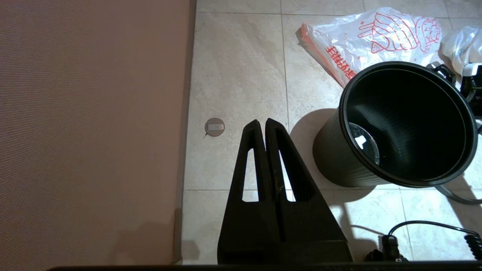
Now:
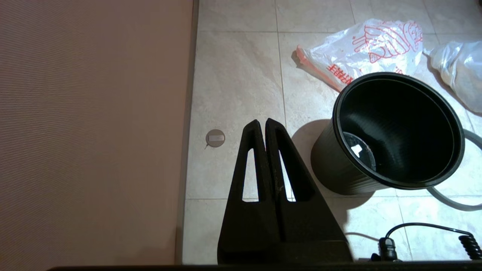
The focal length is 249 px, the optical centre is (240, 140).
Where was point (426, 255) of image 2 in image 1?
[426, 248]
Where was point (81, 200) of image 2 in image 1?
[68, 207]
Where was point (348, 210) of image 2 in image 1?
[350, 203]
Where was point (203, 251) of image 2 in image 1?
[202, 242]
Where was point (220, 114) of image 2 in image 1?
[220, 102]
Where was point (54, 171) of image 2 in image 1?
[34, 179]
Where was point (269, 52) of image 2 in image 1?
[272, 35]
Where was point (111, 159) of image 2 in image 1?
[101, 158]
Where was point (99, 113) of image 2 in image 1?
[86, 109]
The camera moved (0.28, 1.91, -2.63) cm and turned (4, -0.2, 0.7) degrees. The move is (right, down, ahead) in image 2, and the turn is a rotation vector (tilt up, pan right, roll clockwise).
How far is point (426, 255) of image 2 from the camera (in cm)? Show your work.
Match in image 1: (426, 248)
Lens distortion: small
Without the rotation = (426, 248) rotated by (-4, 0.2, -0.7) degrees = (435, 267)
Shift in y = 267 - 255 = 12 px
Pixels from centre = 267 - 140 = 127 px
Depth = (focal length · move down - pixels from centre · move ahead) / shift = (249 · 1.91 - 127 · (-2.63)) / 12 = (475.59 - (-334.01)) / 12 = 809.6 / 12 = 67.5 cm
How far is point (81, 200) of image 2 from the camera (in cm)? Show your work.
Match in image 1: (68, 207)
Lens distortion: small
Without the rotation = (68, 207) rotated by (-4, 0.2, -0.7) degrees = (66, 228)
Shift in y = 228 - 200 = 28 px
Pixels from centre = 228 - 140 = 88 px
Depth = (focal length · move down - pixels from centre · move ahead) / shift = (249 · 1.91 - 88 · (-2.63)) / 28 = (475.59 - (-231.44)) / 28 = 707.03 / 28 = 25.3 cm
